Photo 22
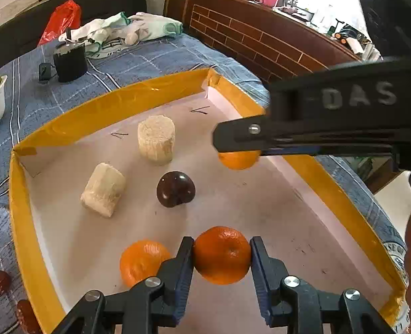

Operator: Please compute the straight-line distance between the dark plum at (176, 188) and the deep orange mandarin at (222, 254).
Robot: Around 67 mm.
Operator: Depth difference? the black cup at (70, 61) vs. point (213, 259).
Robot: Around 143 mm.
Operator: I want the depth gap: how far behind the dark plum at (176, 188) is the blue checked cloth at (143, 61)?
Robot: Around 148 mm.
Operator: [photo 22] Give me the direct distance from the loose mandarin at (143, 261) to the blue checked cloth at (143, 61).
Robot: Around 306 mm.
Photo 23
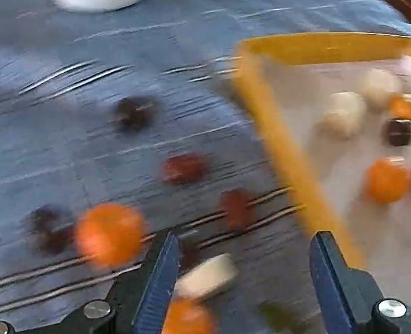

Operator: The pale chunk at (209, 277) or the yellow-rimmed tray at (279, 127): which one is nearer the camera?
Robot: The pale chunk.
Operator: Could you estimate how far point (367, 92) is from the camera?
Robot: Around 307 mm.
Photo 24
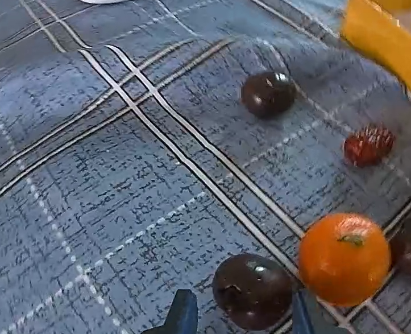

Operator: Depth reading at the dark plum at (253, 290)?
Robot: Around 116 mm.
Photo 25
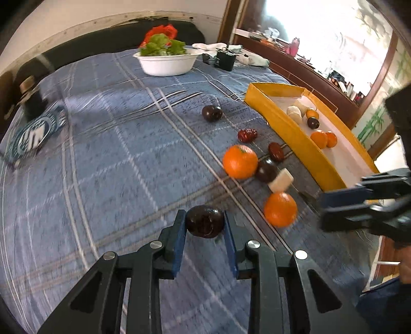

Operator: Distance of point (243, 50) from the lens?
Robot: Around 502 mm.
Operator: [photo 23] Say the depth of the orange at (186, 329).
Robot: Around 167 mm.
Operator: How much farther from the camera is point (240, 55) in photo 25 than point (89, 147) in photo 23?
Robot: 212 mm.
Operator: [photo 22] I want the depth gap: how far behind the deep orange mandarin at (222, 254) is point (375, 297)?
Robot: Around 22 mm.
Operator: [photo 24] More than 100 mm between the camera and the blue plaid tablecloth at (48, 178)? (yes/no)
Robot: Yes.
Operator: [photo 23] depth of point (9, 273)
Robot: Around 190 mm.
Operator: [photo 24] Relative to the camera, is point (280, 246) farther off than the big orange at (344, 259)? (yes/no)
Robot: Yes.
